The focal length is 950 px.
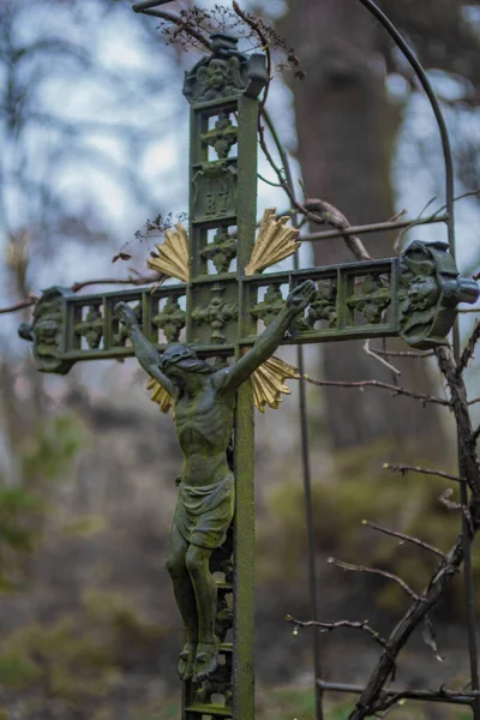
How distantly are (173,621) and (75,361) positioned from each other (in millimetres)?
4355

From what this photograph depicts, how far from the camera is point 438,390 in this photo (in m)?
7.44

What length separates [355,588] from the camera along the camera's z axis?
6402 mm

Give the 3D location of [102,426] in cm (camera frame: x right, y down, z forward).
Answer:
(-135, 65, 938)

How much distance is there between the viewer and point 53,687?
6.36 metres

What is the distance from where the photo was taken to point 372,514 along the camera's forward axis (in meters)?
6.30

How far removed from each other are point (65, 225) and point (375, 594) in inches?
165

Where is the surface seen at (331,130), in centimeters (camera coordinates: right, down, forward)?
(68, -171, 709)

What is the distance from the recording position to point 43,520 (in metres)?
8.33

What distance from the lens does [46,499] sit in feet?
26.9

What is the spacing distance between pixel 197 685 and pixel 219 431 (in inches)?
30.8

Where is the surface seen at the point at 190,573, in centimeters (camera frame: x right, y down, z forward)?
(-15, 62, 279)

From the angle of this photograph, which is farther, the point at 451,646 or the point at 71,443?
the point at 71,443

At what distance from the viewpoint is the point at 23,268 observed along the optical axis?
6.95 meters

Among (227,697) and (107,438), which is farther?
(107,438)

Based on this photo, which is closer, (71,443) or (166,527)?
(71,443)

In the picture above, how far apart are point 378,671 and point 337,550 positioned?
3.25m

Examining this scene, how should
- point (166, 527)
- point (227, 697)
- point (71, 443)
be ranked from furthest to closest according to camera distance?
point (166, 527), point (71, 443), point (227, 697)

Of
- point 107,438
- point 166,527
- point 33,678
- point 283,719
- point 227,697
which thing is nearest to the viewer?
point 227,697

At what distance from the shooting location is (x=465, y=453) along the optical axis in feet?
10.2

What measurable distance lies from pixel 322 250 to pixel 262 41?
148 inches

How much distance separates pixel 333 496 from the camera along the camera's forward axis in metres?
6.54

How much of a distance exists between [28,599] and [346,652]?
3405 millimetres
